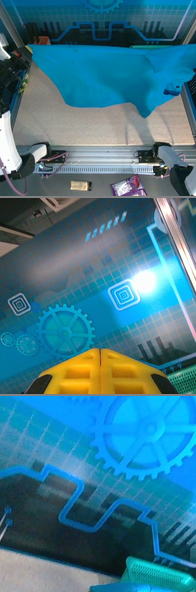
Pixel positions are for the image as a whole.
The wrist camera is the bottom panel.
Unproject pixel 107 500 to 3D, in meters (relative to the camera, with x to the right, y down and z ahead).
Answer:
(0.026, 0.019, 0.734)

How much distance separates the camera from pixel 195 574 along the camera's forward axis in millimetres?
1039

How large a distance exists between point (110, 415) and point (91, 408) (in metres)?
0.045

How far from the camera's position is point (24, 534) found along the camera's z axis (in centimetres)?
75.6

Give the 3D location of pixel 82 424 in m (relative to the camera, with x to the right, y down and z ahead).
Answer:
(-0.034, -0.150, 0.590)

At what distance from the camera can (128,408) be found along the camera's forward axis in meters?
0.583

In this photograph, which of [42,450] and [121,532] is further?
[121,532]

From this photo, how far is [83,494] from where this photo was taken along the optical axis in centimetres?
70.7

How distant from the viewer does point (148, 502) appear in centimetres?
76.2

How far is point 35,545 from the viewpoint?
79.3 cm

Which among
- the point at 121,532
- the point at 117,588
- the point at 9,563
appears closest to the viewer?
the point at 117,588

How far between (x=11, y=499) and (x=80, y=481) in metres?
0.180

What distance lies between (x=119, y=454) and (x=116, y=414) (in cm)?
10.0

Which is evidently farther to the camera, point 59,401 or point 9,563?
point 9,563

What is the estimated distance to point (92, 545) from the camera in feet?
2.734

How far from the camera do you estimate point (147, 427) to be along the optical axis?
0.617 m

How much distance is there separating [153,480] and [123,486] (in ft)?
0.279

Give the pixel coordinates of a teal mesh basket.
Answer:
(164, 575)
